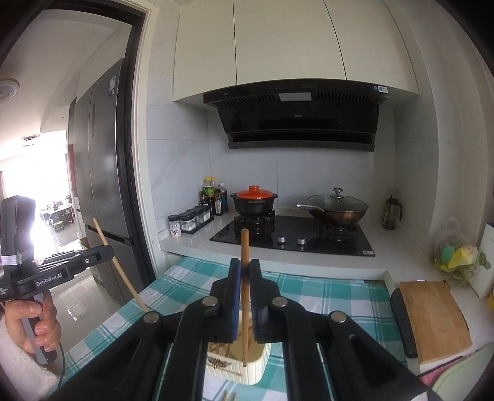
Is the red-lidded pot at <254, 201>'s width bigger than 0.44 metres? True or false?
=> False.
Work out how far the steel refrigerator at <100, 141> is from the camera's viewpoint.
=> 0.815 metres.
